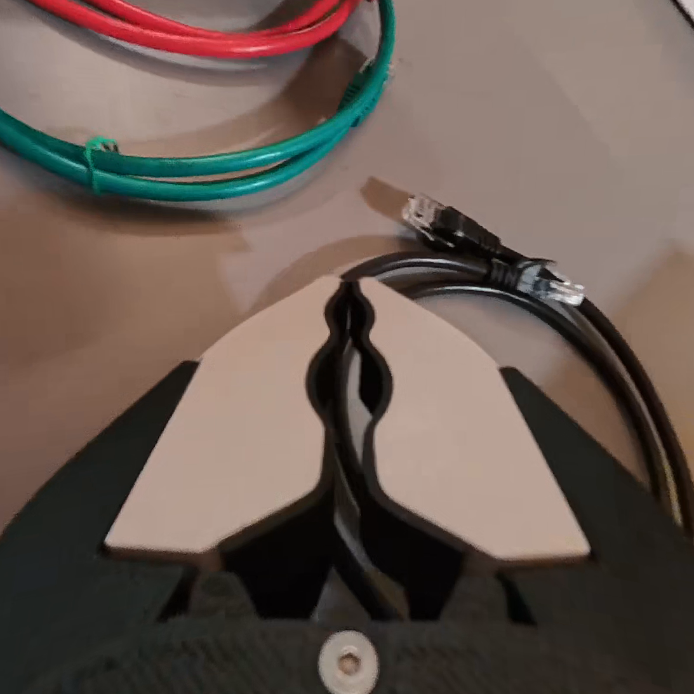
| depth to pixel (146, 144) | 17 cm |
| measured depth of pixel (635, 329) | 23 cm |
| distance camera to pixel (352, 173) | 19 cm |
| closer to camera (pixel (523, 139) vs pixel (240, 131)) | pixel (240, 131) |
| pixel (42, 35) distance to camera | 16 cm |
